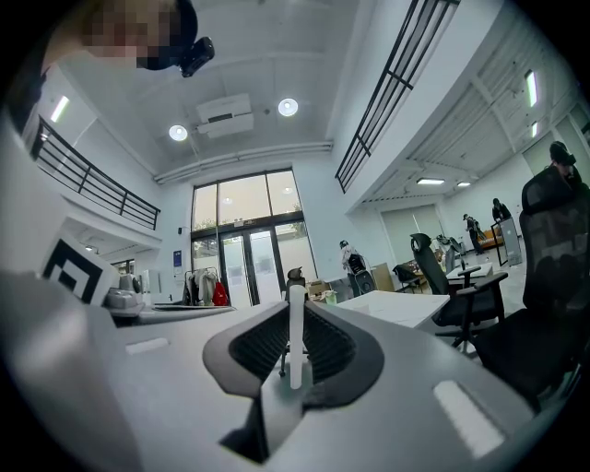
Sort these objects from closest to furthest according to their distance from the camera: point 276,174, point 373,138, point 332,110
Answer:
point 373,138 < point 332,110 < point 276,174

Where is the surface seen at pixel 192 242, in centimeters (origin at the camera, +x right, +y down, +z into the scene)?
(-318.6, 26.3, 369.1)

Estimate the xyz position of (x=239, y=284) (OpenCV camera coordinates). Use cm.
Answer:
(-152.7, 134.4, 346.8)

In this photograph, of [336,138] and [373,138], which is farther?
[336,138]

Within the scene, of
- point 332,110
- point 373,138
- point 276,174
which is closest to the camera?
point 373,138

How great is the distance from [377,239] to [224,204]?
15.474ft

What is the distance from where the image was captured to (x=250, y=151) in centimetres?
379.8

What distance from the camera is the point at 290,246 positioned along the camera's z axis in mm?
3849

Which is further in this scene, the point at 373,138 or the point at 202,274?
the point at 202,274

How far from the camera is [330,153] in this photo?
170.84 inches

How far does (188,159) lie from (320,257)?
544.9 cm

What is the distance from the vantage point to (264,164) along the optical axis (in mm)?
4099

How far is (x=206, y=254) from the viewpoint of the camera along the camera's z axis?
363.7 centimetres

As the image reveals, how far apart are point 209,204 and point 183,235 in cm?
127.5

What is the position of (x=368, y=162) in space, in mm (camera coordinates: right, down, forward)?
(1399, -1393, 2357)

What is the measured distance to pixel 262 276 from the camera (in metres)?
3.566

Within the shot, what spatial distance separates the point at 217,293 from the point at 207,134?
4.276 meters

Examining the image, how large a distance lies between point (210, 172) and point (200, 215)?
142.3 centimetres

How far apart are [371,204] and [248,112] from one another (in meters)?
4.309

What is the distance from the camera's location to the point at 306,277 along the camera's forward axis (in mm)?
3624

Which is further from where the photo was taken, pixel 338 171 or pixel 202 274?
pixel 338 171

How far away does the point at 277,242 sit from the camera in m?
3.853

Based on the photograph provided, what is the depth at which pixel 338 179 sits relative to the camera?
13.109 ft
